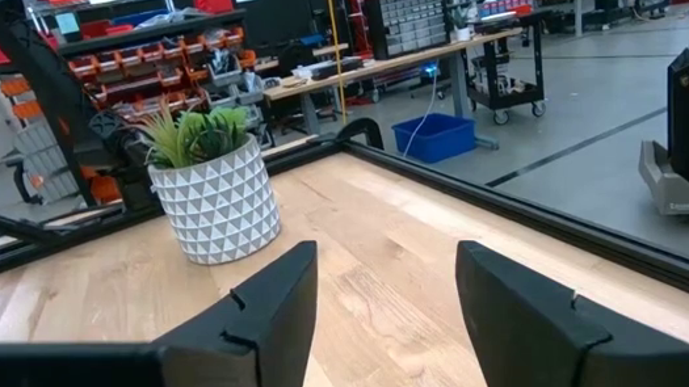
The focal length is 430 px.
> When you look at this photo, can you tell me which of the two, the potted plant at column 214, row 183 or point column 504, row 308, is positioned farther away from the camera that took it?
the potted plant at column 214, row 183
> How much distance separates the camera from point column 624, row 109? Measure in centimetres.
~292.9 cm
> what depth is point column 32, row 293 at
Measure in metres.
~0.536 m
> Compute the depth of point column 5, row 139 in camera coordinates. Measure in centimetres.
~472.7 cm
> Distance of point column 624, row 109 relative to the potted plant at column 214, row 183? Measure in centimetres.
~328.9 cm
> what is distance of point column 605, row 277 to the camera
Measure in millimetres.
~341 mm
